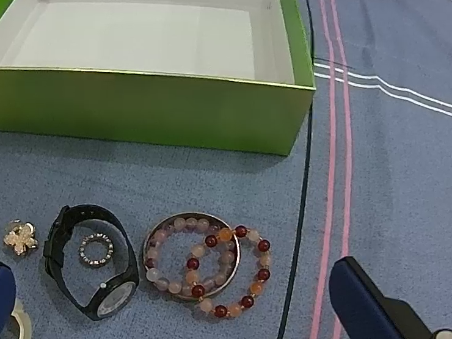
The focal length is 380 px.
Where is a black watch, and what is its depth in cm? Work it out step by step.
Position in the image: (113, 293)
Edge pixels: (57, 216), (127, 301)
Size in pixels = sqrt((127 - 57)^2 + (301 - 216)^2) = 110 px
Physical size ≈ 6.8 cm
Distance = focal length * physical size / size in pixels = 380 * 6.8 / 110 = 23.5 cm
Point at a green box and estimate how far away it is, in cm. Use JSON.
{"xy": [151, 43], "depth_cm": 35.4}
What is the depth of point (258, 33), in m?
0.364
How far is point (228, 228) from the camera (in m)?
0.234
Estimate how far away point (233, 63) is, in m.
0.338
